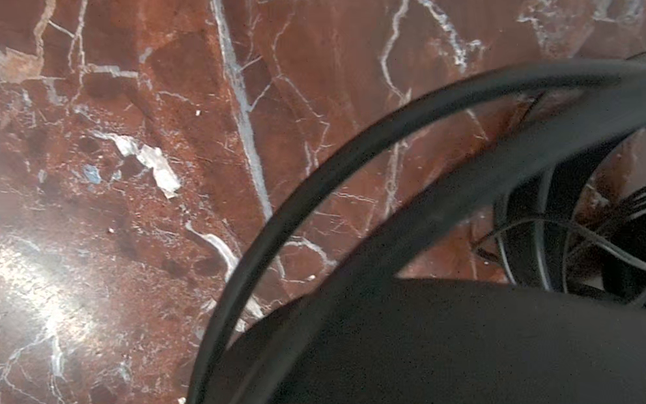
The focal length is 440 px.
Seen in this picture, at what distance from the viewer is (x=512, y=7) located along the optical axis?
31.2cm

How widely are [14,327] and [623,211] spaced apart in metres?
0.448

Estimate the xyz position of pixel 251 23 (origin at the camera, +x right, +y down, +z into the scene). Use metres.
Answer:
(-0.039, -0.089, 0.232)

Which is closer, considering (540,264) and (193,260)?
(193,260)

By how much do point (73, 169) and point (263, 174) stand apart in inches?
4.31

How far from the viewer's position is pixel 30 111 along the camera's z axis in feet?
0.618

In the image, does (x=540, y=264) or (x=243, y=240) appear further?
(x=540, y=264)

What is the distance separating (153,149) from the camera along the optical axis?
0.226 m

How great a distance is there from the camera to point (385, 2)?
268 millimetres

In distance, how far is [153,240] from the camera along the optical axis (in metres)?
0.242

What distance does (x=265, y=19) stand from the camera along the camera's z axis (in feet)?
0.773

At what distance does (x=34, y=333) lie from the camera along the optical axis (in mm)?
222

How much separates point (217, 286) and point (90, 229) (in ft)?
0.288

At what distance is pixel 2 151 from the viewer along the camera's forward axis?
0.187m

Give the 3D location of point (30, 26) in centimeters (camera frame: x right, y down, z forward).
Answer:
(-13.6, -7.8, 17.9)

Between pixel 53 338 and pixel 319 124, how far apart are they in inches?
7.87

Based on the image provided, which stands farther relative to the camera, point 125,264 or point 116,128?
point 125,264

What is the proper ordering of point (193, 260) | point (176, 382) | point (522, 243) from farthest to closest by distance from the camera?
point (522, 243)
point (176, 382)
point (193, 260)

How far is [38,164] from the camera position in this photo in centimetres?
19.7

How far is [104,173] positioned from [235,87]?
8.4cm

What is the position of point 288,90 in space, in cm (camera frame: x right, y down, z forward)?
(-2.2, -5.9, 25.5)

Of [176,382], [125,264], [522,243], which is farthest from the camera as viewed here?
[522,243]

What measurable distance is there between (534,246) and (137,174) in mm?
250
